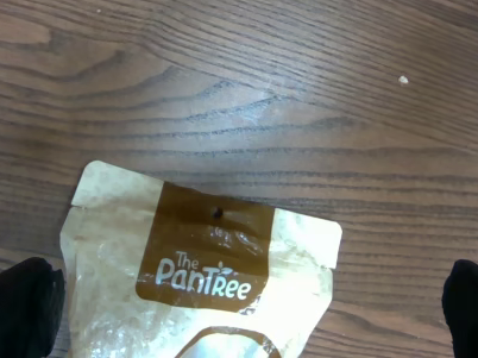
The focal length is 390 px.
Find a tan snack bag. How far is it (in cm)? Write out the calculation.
Position in the image: (200, 268)
Edges: (63, 253), (319, 319)
Apparent size = sqrt((319 - 63)^2 + (319 - 253)^2) = 264 px
Physical size ≈ 14.9 cm
Depth = focal length * physical size / apparent size = 390 * 14.9 / 264 = 22.0 cm
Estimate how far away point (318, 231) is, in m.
0.239
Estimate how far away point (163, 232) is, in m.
0.208
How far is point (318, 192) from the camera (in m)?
0.249
